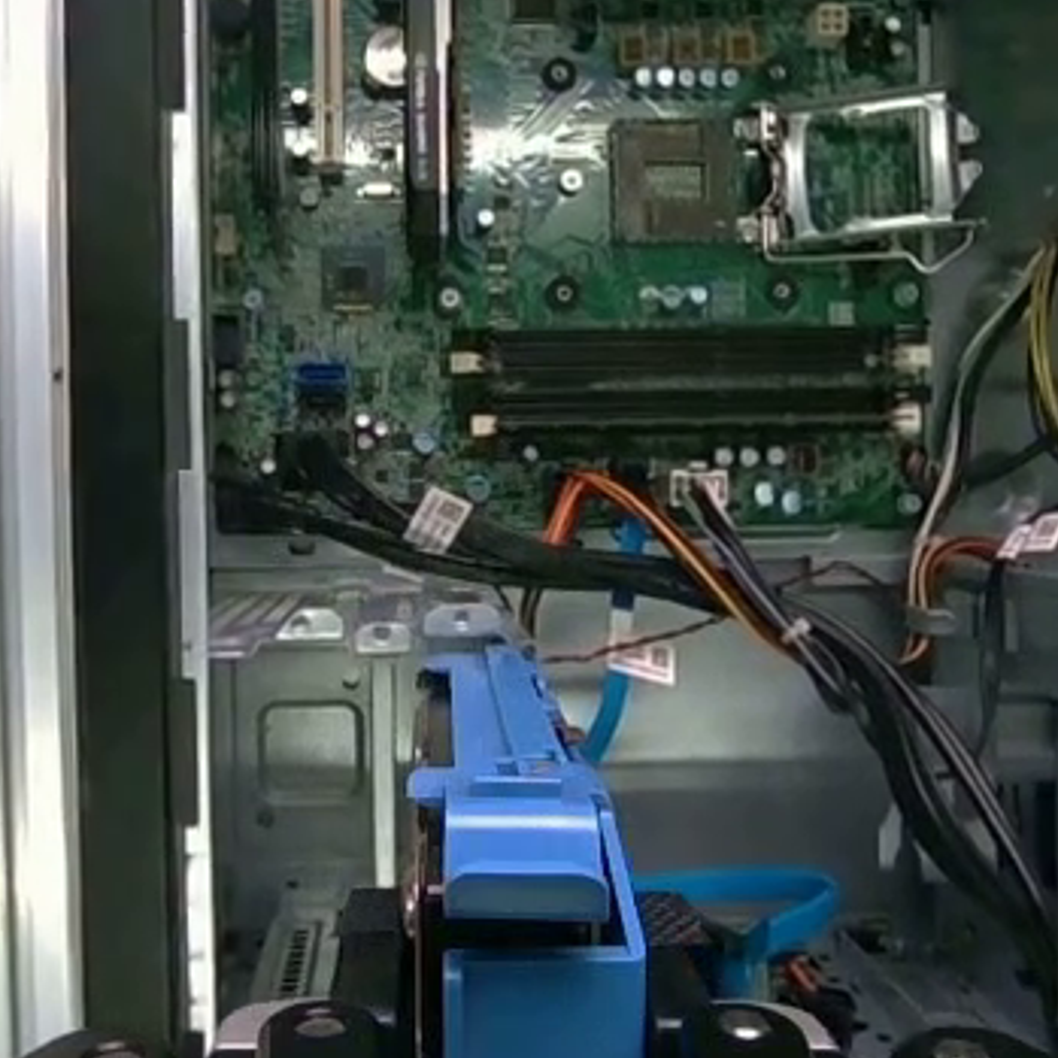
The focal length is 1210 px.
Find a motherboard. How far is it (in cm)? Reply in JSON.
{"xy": [495, 53], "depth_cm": 40.9}
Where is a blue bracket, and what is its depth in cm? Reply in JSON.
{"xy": [544, 1014], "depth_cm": 12.7}
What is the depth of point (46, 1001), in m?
0.42
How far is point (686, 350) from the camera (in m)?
0.40
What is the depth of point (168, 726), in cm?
25.4
